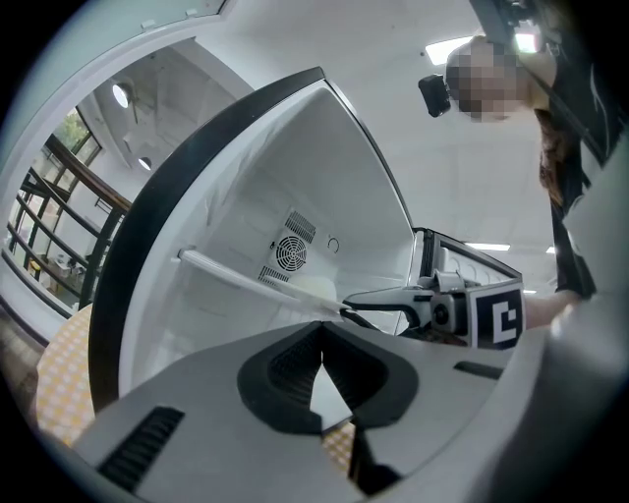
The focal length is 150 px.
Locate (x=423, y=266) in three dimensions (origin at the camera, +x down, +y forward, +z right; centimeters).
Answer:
(3.7, 29.8, 24.4)

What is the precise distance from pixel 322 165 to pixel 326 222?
6.96 inches

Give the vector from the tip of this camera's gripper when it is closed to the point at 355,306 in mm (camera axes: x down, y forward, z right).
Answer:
(13, 59, 38)

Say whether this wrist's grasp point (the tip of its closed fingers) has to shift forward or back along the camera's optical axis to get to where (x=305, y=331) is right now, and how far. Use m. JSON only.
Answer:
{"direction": "back", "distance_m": 0.020}

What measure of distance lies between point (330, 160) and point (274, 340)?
26.5cm

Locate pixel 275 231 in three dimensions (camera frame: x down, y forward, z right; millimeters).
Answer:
(-43, 320, -91)

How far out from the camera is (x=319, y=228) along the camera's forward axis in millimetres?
406

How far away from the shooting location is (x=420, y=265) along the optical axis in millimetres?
317

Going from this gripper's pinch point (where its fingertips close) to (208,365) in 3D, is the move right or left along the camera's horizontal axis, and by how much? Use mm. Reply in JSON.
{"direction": "left", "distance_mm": 56}

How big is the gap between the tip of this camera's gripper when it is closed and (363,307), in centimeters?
7.5

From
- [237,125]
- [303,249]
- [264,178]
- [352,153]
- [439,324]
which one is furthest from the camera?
[303,249]

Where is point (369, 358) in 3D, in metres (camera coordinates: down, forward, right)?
(0.054, 0.063, 0.026)

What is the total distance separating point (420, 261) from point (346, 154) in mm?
295

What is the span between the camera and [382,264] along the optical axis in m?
0.365

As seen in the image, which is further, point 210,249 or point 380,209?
point 380,209

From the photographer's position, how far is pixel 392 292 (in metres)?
0.158

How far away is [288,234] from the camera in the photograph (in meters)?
0.341

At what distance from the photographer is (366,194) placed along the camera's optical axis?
276 mm

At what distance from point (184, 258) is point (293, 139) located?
23.6cm

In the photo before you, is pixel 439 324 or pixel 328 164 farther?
pixel 328 164

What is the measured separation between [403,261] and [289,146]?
1.146 feet

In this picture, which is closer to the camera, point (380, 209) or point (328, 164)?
point (328, 164)

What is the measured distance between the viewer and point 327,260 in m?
0.430

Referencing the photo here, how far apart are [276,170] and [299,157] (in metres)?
0.070

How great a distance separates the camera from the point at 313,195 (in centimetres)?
33.2

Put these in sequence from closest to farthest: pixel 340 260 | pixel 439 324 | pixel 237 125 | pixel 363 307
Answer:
1. pixel 237 125
2. pixel 439 324
3. pixel 363 307
4. pixel 340 260

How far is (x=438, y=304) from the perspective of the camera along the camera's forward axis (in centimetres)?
11.0
